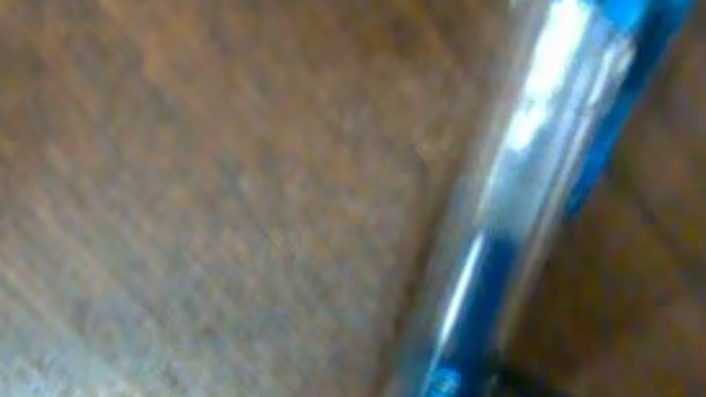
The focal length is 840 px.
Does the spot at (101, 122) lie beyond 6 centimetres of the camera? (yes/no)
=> yes
